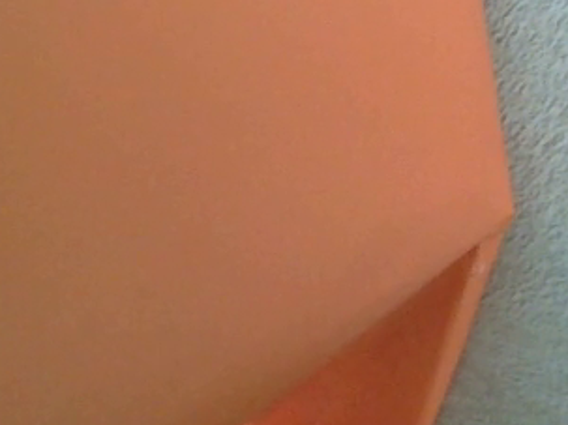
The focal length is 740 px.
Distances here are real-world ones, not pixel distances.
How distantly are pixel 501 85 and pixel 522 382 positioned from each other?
29 millimetres

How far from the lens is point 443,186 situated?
0.06m

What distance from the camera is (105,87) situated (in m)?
0.04

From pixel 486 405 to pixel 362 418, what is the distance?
1.4cm

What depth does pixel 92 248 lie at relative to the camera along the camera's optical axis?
4.0 cm

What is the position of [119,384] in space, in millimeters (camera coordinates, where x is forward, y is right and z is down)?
(42, -10, 10)

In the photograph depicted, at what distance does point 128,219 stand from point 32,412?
0.01 metres

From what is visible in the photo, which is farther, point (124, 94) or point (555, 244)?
point (555, 244)

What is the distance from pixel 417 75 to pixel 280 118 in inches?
0.59

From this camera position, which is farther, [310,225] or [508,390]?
[508,390]

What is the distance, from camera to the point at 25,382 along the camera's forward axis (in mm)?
39

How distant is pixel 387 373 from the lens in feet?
0.25

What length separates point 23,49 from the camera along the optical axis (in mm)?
37

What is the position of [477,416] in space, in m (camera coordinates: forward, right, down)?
(0.075, 0.020, 0.021)

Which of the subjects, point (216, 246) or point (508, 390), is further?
point (508, 390)

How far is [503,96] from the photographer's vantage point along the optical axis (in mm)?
67

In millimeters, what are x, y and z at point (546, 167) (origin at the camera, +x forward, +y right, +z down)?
(66, 23, -4)

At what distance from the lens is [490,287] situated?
0.07m

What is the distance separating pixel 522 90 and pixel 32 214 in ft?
0.15

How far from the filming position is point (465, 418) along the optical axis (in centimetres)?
7.6

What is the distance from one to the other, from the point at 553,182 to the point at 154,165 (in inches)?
1.54
